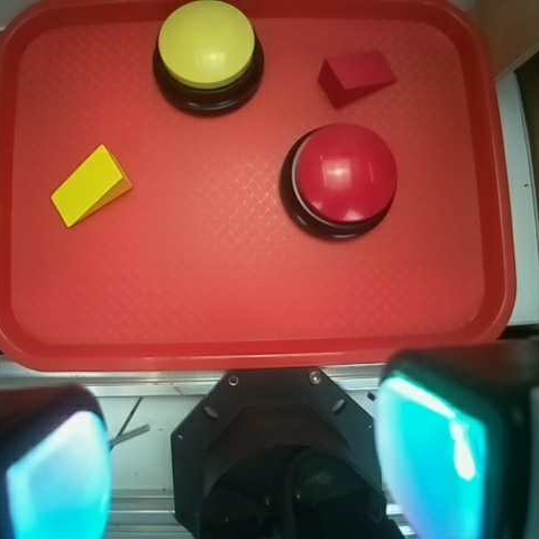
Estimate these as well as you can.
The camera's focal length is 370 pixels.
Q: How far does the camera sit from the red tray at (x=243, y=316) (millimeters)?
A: Estimated at 284 millimeters.
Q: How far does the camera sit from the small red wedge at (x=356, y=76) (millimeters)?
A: Estimated at 280 millimeters.
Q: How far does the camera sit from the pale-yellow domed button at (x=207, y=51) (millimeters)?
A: Estimated at 261 millimeters.
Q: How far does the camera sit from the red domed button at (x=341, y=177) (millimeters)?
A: Estimated at 256 millimeters.
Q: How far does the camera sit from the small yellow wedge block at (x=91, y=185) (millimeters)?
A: Estimated at 269 millimeters.
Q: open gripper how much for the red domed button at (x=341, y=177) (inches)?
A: I'd put it at 3 inches.
